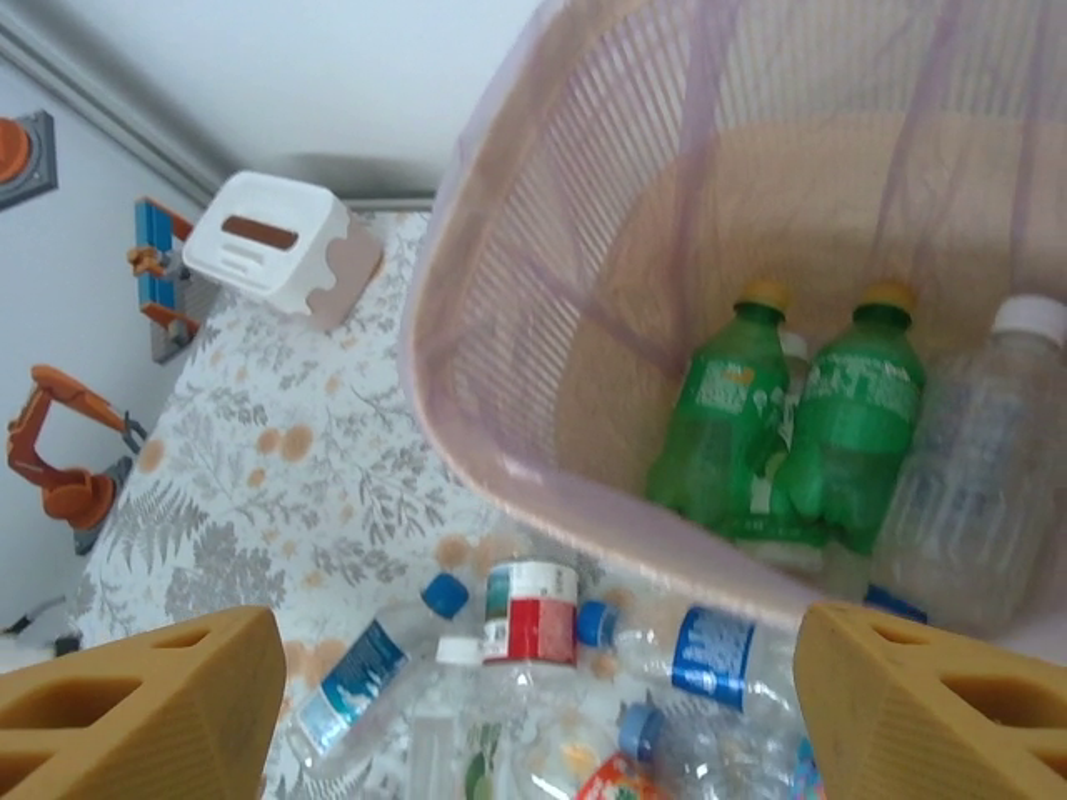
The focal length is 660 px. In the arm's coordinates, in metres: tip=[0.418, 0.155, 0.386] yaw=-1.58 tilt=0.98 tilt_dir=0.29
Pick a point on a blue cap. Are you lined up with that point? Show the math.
Blue cap: at (642, 720)
Spot straight below the gripper: (774, 698)
Gap right in the image ≈ -0.079 m
Gap up in the image ≈ -0.010 m
Image right, in the arm's axes = (cos(yaw), sin(yaw)) = (cos(-1.58), sin(-1.58)) = (-0.009, -1.000)
Image up, in the arm's axes = (-sin(yaw), cos(yaw)) = (1.000, -0.009)
Move = gap right × image right + gap up × image up = -0.079 × (-0.009, -1.000) + (-0.010) × (1.000, -0.009) = (-0.009, 0.079) m
New position = tip + move = (0.418, 0.155) + (-0.009, 0.079) = (0.409, 0.234) m
Distance to move = √((-0.009)² + 0.079²) = 0.080 m
Lined up (within 0.02 m)? 0.080 ≥ 0.02, so no
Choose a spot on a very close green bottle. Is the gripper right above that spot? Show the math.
Very close green bottle: at (721, 442)
Spot straight below the gripper: (774, 698)
Gap right in the image ≈ -0.002 m
Gap up in the image ≈ 0.131 m
Image right, in the arm's axes = (cos(yaw), sin(yaw)) = (cos(-1.58), sin(-1.58)) = (-0.009, -1.000)
Image up, in the arm's axes = (-sin(yaw), cos(yaw)) = (1.000, -0.009)
Move = gap right × image right + gap up × image up = -0.002 × (-0.009, -1.000) + 0.131 × (1.000, -0.009) = (0.131, 0.001) m
New position = tip + move = (0.418, 0.155) + (0.131, 0.001) = (0.549, 0.156) m
Distance to move = √(0.131² + 0.001²) = 0.131 m
Lined up (within 0.02 m)? 0.131 ≥ 0.02, so no
